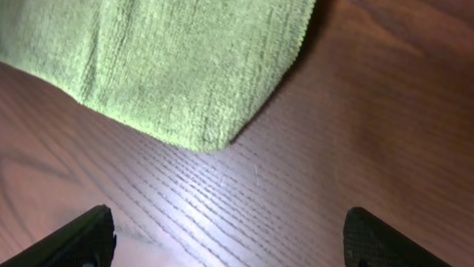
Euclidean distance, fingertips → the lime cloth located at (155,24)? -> Around 6.5 inches
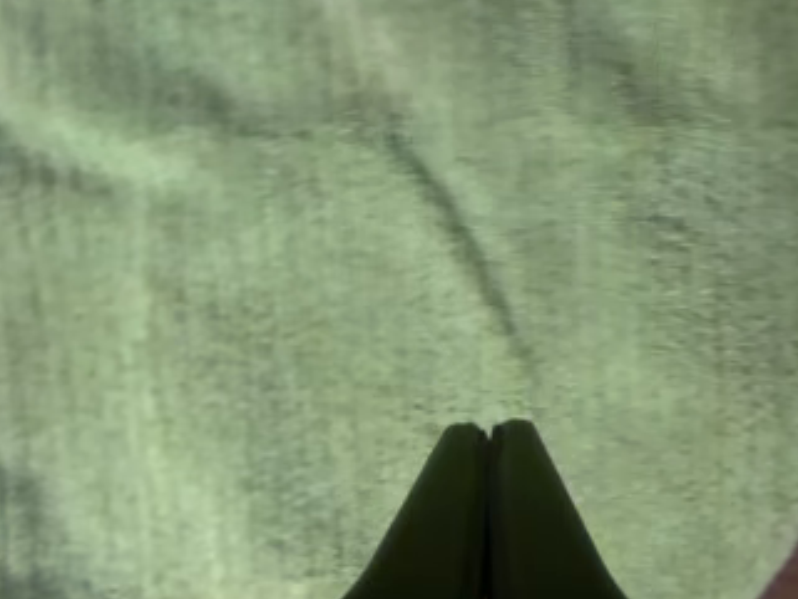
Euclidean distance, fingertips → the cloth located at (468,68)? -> Around 5.6 inches
